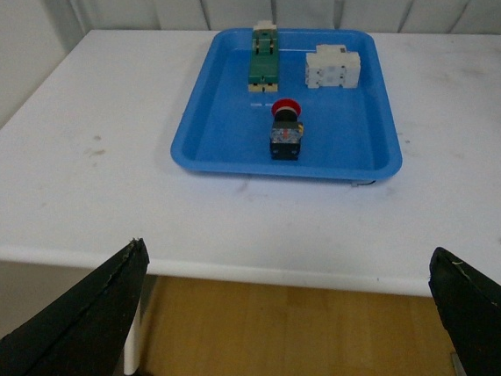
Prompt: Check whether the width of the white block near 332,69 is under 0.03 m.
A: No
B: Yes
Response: A

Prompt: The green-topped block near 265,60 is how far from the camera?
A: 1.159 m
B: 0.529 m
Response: B

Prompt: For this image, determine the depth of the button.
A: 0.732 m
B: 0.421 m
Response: B

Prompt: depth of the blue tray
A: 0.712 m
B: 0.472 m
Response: B

